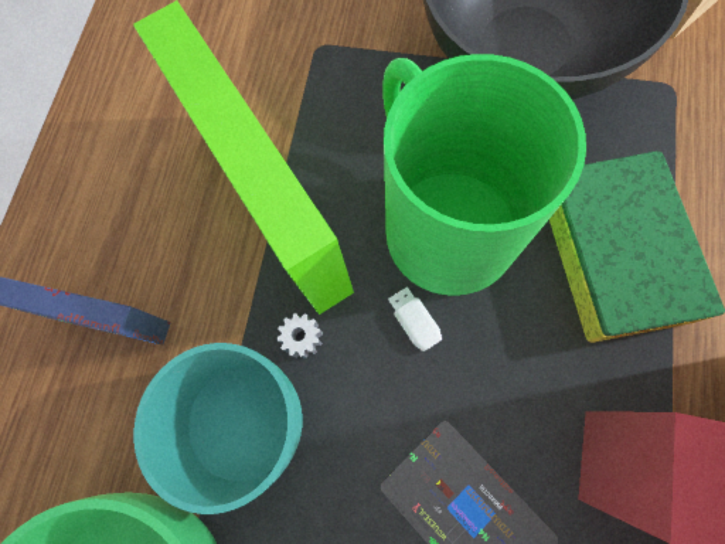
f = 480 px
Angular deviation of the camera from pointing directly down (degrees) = 16
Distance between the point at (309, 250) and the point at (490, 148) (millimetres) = 134
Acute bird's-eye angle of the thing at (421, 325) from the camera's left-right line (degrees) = 58
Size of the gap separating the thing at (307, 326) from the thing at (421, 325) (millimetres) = 45
